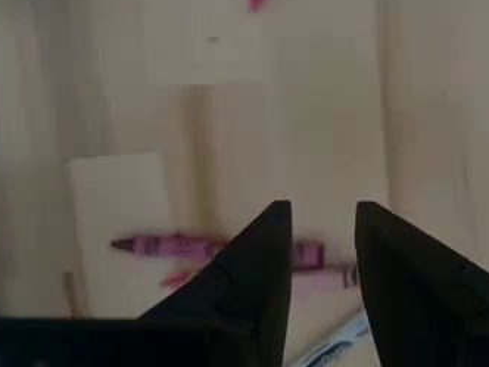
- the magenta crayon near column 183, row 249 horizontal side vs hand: left
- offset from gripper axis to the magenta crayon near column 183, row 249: 5.5 centimeters to the left and 5.7 centimeters down
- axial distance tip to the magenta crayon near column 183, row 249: 7.7 centimeters
